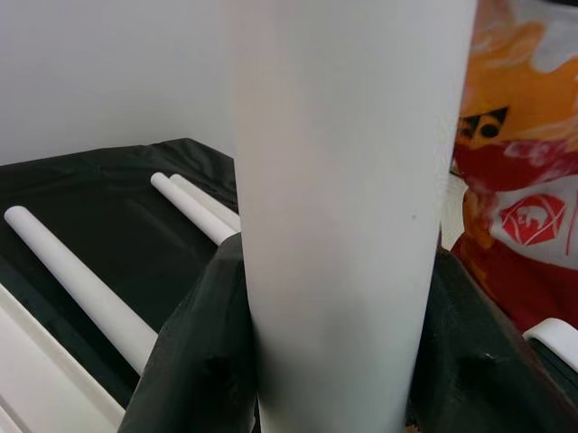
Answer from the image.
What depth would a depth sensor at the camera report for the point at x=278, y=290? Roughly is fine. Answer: 59 mm
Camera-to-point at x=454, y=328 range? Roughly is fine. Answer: 57 mm
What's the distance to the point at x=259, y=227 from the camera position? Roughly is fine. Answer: 59 mm
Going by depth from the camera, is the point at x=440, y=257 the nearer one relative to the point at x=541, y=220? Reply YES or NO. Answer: YES
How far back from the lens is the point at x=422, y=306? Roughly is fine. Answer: 62 mm
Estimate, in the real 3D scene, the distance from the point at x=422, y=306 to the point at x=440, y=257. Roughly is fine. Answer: 14 mm
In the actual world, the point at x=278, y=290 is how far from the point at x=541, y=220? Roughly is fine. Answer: 416 mm
